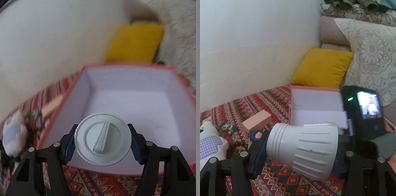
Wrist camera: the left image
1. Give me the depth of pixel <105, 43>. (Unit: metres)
The depth is 0.690 metres.
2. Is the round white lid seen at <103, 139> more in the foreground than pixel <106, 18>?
yes
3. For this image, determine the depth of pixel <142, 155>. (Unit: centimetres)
6.0 centimetres, roughly.
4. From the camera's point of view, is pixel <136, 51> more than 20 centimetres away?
yes
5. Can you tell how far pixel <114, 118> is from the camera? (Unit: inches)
It's 3.5 inches away.
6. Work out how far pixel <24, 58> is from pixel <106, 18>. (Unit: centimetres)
It's about 55.3 centimetres.
